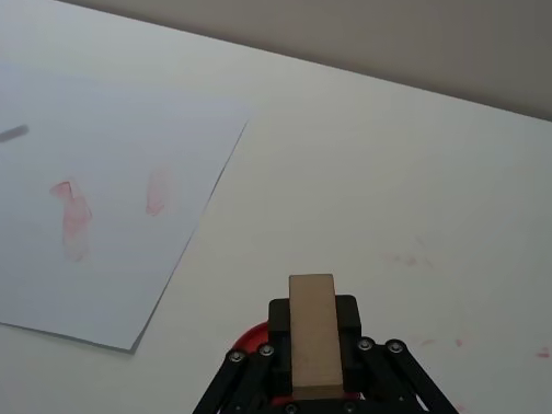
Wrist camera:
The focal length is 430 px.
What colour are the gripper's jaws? Black
Estimate how far from the lens the spot at pixel column 505, row 113 is. Report lengths in cm. Roughly is fine. 35 cm
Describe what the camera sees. A black gripper at the bottom of the view holds a wooden block above a white surface, with part of a round red object behind the gripper. To the left lies a sheet of white paper with faint reddish smudges and a short grey mark. A few more reddish marks dot the surface on the right, and a plain beige-grey area runs along the top.
Depth to the point at column 314, row 333, please. Report lengths in cm. Roughly is fine. 15 cm
From where this photo was taken, how far away is the spot at pixel column 279, row 193 (cm)? Roughly is fine. 29 cm
Guess how far the spot at pixel column 422, row 187 is from the lens. Report lengths in cm. Roughly is fine. 29 cm
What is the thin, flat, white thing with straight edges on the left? A sheet of paper
